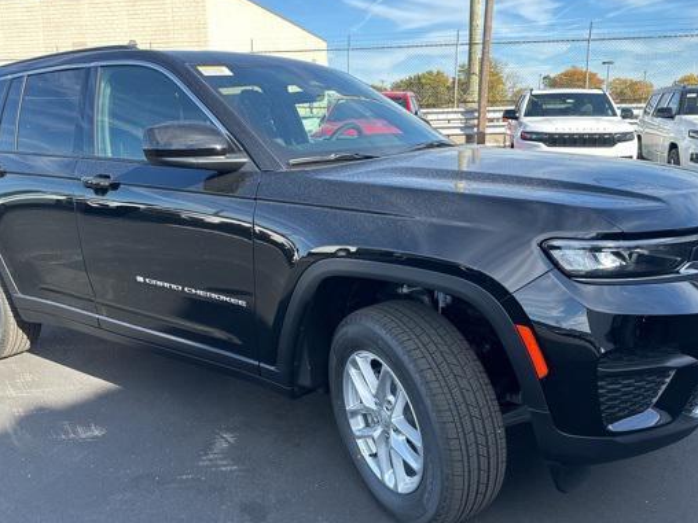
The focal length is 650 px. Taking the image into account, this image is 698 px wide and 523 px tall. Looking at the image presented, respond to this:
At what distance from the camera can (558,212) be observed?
203cm

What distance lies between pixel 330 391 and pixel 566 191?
4.06ft

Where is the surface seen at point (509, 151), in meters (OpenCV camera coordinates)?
(0.78, -0.54, 3.24)

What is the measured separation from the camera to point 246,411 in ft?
11.2

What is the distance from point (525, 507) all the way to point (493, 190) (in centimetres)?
126

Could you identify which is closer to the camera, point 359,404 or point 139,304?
point 359,404

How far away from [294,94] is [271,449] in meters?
1.72

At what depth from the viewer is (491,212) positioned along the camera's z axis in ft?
6.92

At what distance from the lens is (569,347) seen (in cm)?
198

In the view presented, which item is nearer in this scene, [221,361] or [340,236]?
[340,236]

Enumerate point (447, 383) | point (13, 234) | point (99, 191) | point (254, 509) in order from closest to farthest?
point (447, 383)
point (254, 509)
point (99, 191)
point (13, 234)

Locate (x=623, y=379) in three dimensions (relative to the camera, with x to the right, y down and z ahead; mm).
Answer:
(840, 363, 2033)

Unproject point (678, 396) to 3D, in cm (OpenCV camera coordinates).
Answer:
(106, 44, 215)

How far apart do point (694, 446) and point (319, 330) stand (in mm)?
1798

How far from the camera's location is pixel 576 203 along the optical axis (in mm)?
2065

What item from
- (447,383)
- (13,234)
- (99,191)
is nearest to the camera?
(447,383)

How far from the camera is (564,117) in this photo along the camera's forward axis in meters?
11.1

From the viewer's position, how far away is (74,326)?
11.9 feet

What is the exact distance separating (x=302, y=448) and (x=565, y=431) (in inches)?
53.6

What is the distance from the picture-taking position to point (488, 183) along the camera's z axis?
2360 mm

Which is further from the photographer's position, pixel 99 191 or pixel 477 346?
pixel 99 191

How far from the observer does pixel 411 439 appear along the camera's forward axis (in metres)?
2.40

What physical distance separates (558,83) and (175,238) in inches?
1109
